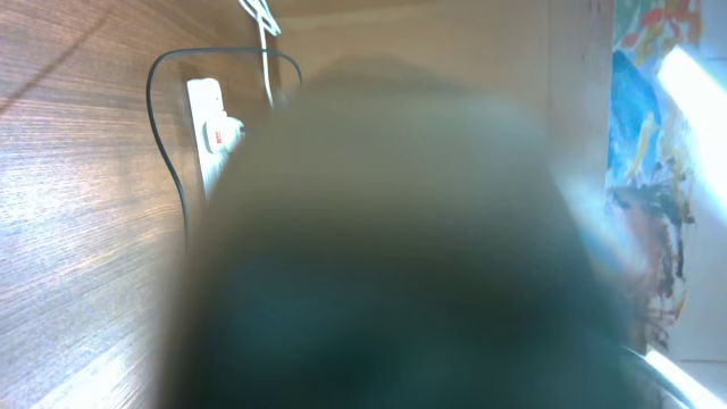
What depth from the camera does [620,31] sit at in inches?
82.26

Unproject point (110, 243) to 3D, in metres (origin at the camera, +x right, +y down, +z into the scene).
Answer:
(-0.251, 0.038, 0.361)

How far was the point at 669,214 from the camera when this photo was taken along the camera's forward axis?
235.0 cm

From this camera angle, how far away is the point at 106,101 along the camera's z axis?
36.3cm

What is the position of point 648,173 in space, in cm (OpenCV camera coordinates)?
(178.7, -20.4, 229.4)

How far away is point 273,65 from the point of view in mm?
843

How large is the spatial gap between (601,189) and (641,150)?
179.3 centimetres

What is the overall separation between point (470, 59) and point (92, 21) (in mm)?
723

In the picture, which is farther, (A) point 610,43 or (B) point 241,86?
(A) point 610,43

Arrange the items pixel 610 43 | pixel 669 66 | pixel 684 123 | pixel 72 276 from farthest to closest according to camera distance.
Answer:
1. pixel 684 123
2. pixel 669 66
3. pixel 610 43
4. pixel 72 276

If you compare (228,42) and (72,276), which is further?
(228,42)

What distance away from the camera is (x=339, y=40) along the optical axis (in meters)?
0.858

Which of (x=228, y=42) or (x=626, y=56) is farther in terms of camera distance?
(x=626, y=56)

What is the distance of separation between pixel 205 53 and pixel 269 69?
0.899 feet

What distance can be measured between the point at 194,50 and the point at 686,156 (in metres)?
2.796

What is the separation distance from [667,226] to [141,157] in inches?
117.11

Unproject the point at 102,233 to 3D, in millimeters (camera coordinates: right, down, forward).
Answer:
(-252, 27, 352)

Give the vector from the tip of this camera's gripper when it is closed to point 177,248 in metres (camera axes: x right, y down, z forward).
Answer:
(-0.237, 0.021, 0.373)

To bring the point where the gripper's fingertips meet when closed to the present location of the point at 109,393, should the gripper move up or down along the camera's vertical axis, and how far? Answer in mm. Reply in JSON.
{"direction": "down", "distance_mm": 148}

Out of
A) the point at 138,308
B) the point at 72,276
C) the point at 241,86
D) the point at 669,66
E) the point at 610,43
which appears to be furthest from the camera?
the point at 669,66

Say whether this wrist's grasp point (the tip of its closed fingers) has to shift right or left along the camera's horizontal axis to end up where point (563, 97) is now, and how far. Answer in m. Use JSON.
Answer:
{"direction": "right", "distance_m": 0.463}

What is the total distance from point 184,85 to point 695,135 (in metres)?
2.689

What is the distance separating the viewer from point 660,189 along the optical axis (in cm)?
231.3

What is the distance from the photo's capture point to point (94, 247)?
0.343 meters

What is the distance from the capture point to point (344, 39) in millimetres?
856

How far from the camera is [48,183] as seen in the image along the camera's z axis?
301 millimetres

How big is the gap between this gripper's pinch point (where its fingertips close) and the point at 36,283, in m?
0.322
